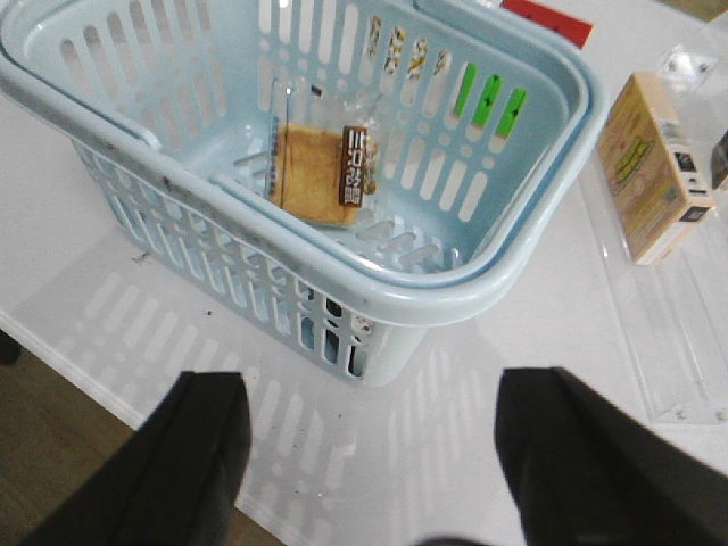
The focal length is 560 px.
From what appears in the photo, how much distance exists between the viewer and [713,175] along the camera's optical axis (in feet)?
1.488

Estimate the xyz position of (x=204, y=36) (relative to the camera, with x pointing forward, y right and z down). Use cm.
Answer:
(43.9, -12.2, -17.3)

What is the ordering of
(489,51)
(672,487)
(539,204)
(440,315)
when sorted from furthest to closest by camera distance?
1. (489,51)
2. (539,204)
3. (440,315)
4. (672,487)

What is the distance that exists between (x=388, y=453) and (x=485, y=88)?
261 mm

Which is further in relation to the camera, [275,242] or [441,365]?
[441,365]

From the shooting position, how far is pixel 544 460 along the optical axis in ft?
0.282

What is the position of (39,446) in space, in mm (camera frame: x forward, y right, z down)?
(1087, -618, 359)

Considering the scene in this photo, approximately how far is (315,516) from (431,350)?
5.68 inches

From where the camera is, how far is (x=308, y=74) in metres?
0.461

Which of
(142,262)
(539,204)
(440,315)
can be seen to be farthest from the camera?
(142,262)

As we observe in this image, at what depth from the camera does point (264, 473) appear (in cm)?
36.7

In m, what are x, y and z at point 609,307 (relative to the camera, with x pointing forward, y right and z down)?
(0.472, 0.208, 0.040)

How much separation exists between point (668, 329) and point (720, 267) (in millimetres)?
97

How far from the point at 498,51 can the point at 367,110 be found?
0.122 meters

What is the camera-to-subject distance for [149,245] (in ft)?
1.373

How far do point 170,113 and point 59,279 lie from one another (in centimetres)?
15.4

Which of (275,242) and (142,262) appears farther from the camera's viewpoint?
(142,262)

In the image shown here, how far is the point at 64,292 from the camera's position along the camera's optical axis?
42.3cm

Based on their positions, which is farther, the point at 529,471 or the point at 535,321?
the point at 535,321

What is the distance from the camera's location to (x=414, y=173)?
46.7 cm

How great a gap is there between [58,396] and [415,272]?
0.983m

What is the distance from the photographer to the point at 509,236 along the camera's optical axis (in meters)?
0.260

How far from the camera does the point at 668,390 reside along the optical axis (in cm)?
43.5
